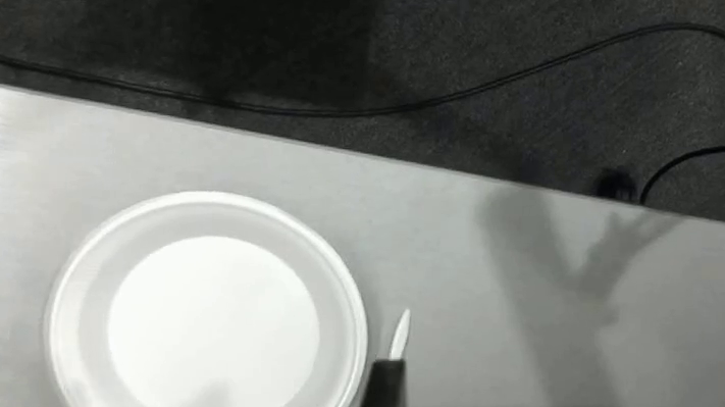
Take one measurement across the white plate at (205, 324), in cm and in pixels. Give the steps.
Physical size ≈ 22.5 cm
Edge pixels: (45, 330), (366, 336)
Apparent size = √((366 - 45)² + (336 - 330)²) = 321 px
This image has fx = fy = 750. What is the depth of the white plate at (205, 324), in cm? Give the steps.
Depth = focal length × physical size / apparent size = 750 × 22.5 / 321 = 52.6 cm
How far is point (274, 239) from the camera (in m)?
0.550
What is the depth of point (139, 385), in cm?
56.3
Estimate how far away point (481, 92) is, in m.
1.321
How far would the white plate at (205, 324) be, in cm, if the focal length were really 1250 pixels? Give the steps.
Depth = focal length × physical size / apparent size = 1250 × 22.5 / 321 = 87.6 cm
